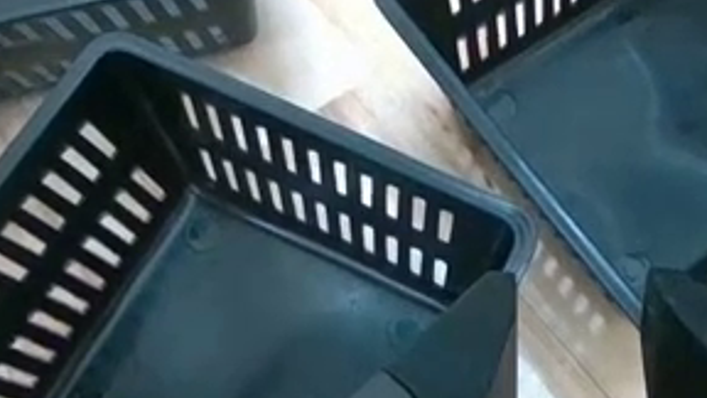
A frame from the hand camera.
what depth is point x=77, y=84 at ~20.3 centimetres.
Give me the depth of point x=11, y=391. ~22.1 centimetres.
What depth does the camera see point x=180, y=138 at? ~22.9 centimetres.
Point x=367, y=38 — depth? ~26.6 centimetres.
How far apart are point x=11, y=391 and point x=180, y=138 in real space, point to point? ~7.6 centimetres.
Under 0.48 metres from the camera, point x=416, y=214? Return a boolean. True
